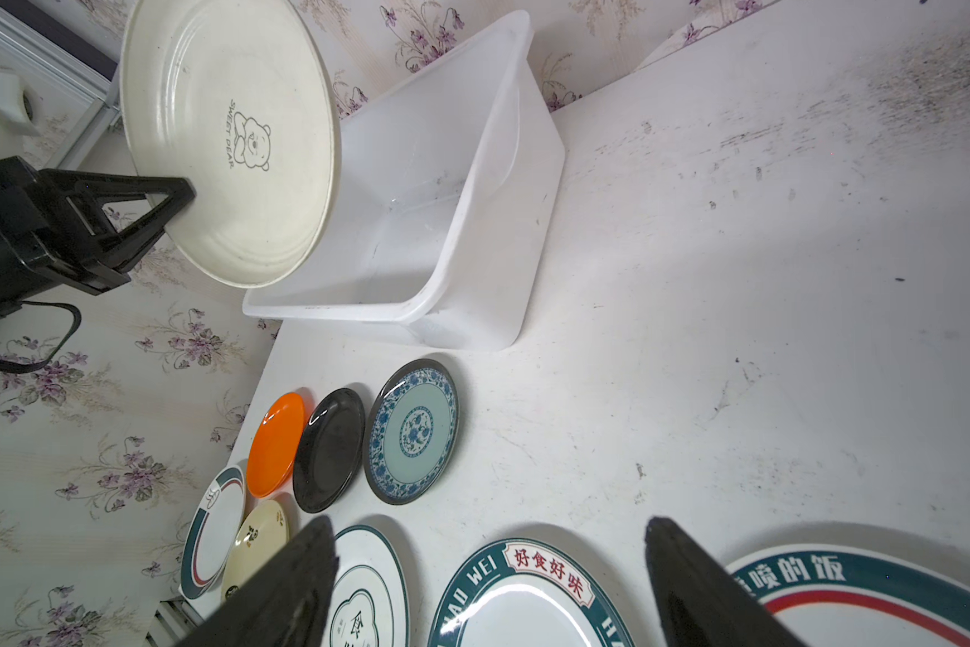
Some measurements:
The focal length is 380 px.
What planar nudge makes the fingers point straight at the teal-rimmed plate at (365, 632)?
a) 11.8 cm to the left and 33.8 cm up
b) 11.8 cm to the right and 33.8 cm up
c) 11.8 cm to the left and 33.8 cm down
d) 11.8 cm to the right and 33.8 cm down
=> c
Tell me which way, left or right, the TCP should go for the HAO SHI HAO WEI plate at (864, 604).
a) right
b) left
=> a
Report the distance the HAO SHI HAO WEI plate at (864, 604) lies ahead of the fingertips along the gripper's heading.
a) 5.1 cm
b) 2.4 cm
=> a
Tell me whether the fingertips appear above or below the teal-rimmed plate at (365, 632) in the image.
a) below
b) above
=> b
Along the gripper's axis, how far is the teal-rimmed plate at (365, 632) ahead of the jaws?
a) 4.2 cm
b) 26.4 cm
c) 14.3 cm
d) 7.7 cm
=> c
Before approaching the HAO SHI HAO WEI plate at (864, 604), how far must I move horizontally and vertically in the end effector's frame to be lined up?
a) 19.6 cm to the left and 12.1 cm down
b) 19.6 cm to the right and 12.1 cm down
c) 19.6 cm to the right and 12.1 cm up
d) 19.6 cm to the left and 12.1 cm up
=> b
